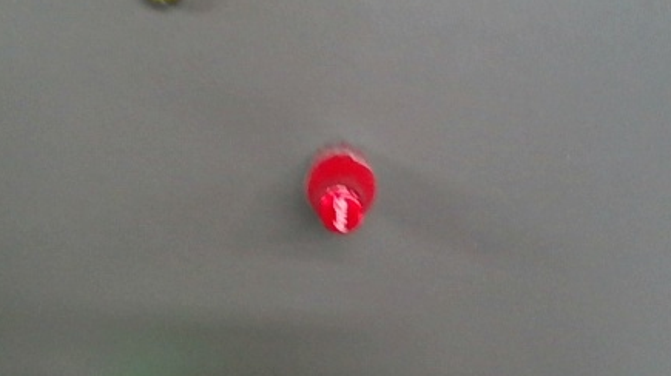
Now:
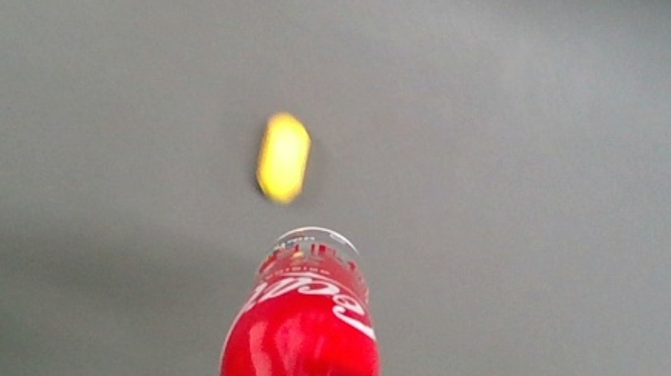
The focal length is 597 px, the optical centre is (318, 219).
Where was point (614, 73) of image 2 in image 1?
out of view
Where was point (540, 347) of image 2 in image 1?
[566, 87]
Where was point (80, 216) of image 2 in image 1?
out of view
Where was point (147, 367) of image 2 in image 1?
[105, 256]
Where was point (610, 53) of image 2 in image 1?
out of view
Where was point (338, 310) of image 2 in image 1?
moved
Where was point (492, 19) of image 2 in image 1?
out of view
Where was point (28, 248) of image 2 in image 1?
out of view
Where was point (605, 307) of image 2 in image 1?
[635, 7]
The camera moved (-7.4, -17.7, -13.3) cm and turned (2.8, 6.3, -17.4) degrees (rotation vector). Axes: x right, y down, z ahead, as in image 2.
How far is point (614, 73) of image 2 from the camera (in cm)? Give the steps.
In image 1: out of view, so can't triangulate
Depth by eye ≈ 62.7 cm
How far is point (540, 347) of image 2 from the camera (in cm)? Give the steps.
In image 1: (566, 87)
Lens distortion: small
Without the rotation = (566, 87) rotated by (-2.8, -6.3, 17.4) degrees = (514, 188)
Disparity in y = 188 - 347 = -159 px
Pixels from centre = 188 - 219 = -31 px
Depth = (focal length * move down - pixels from centre * move ahead) / disparity = (597 * (-17.7) - (-31) * (-13.3)) / (-159) = (-10566.9 - 412.3) / (-159) = -10979.2 / (-159) = 69.1 cm
